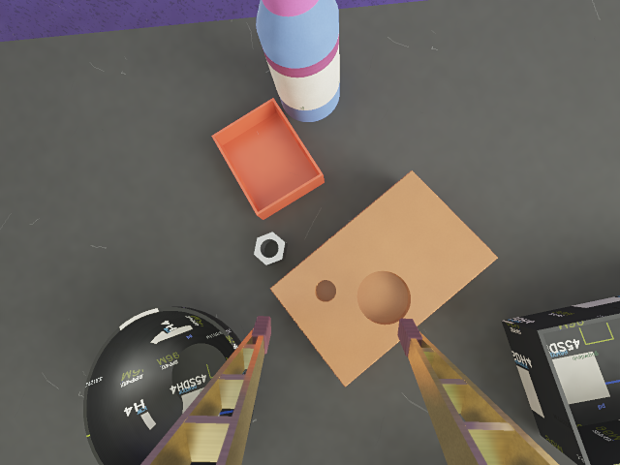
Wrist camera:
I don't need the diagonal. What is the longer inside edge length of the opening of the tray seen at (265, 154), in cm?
6.5
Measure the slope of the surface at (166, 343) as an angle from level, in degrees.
41
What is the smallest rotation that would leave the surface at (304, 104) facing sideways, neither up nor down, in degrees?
0
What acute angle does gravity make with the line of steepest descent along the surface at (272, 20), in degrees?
27
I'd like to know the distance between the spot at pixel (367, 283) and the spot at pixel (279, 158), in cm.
10.8
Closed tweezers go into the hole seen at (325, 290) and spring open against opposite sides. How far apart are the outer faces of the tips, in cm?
1.3
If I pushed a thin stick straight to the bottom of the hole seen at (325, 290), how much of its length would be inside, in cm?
0.8
